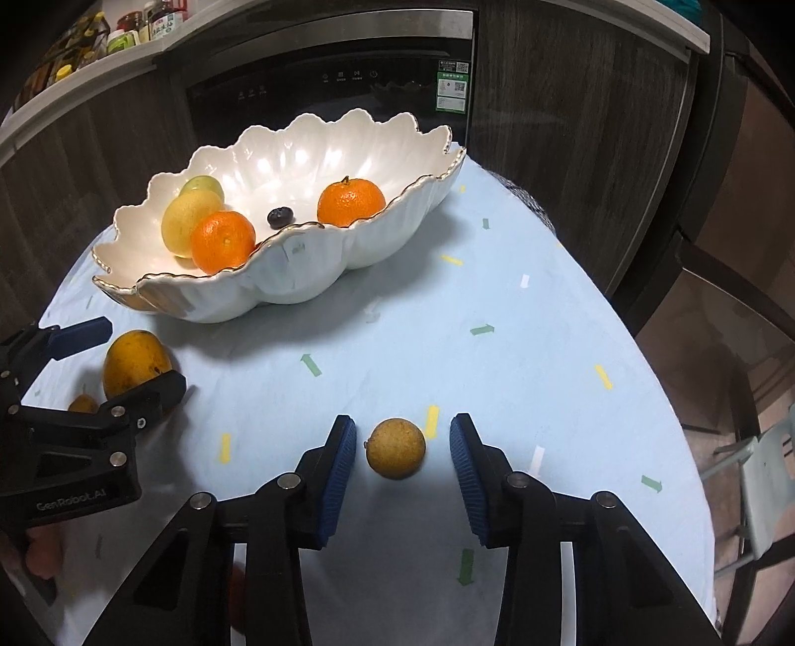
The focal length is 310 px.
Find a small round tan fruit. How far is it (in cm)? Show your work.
Position in the image: (396, 445)
Opposite edges: (372, 433), (420, 465)
Size in pixels = √((420 - 372)² + (465 - 433)²) = 58 px
Physical size ≈ 2.1 cm
Distance = focal length · physical size / size in pixels = 310 · 2.1 / 58 = 11.2 cm
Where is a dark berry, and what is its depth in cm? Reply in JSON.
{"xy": [279, 216], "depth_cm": 21.1}
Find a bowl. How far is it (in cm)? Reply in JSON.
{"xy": [269, 169], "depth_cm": 26.3}
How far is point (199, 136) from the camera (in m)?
0.457
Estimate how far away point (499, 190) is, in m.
0.255
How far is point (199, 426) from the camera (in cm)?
12.6
